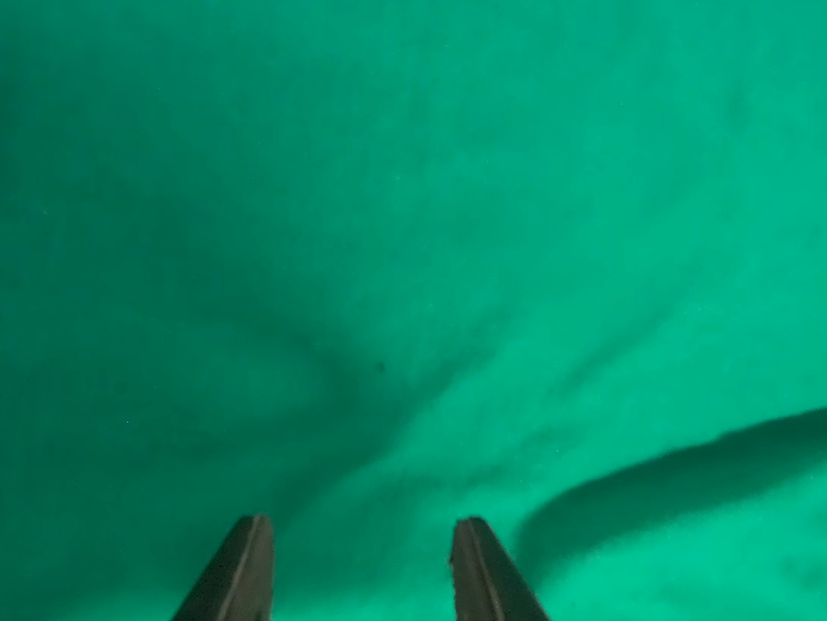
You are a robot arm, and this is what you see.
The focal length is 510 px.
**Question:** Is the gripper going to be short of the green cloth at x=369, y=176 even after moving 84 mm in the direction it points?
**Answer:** No

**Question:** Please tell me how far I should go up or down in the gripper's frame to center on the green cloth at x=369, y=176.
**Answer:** Up by 53 mm

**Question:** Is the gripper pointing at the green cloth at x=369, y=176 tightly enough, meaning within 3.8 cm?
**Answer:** No

